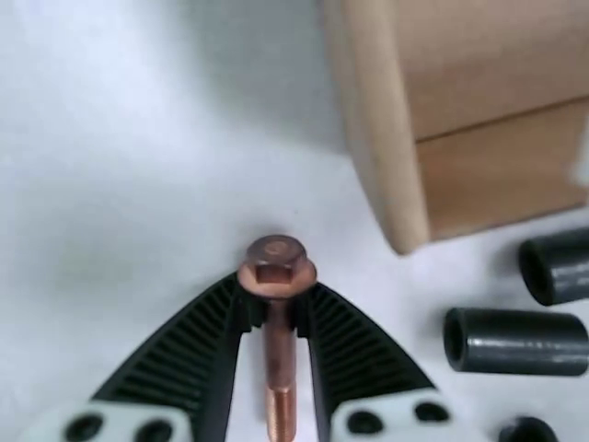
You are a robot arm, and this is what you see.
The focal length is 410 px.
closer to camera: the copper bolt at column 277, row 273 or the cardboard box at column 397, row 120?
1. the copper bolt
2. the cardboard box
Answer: 2
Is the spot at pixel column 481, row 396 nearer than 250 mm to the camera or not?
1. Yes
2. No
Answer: 1
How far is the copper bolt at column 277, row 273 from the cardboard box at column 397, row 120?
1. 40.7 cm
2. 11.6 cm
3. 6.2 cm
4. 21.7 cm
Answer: 3
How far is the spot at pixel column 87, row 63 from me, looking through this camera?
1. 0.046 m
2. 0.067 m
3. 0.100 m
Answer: 3
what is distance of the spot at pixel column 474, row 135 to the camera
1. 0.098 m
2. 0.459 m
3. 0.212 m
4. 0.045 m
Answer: 1
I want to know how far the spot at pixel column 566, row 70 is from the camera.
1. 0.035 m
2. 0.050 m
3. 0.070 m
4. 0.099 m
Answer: 4
